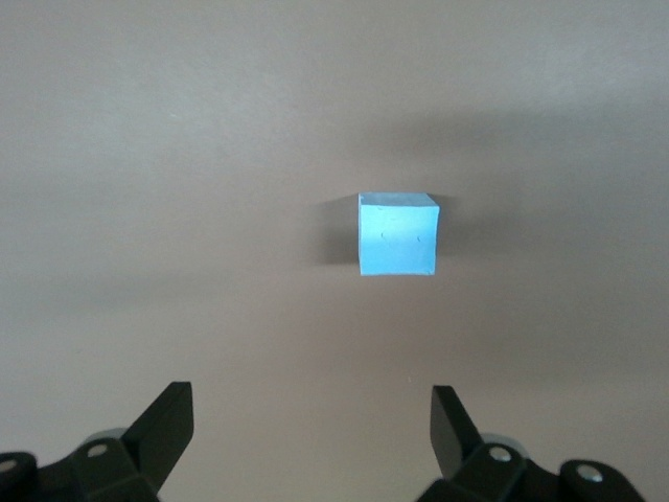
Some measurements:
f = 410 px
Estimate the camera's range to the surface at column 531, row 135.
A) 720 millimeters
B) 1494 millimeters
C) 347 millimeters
C

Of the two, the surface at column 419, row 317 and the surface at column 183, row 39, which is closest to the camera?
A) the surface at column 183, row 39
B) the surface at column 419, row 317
A

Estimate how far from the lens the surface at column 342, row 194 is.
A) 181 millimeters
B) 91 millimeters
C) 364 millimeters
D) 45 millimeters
C

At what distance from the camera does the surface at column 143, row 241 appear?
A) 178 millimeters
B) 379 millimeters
B

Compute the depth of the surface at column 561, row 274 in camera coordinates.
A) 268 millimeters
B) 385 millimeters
B

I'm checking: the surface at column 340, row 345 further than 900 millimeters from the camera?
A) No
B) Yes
A

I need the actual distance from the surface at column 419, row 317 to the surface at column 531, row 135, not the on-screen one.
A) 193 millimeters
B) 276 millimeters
A

